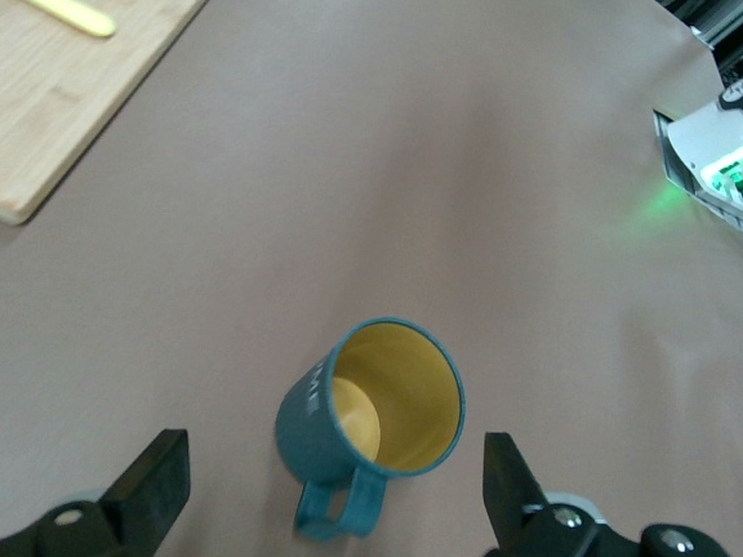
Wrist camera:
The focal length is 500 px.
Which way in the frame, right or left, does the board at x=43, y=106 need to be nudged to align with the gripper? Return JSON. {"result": "right"}
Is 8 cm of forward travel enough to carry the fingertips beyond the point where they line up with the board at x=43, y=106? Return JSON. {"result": false}
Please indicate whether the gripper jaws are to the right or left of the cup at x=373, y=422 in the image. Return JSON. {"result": "left"}
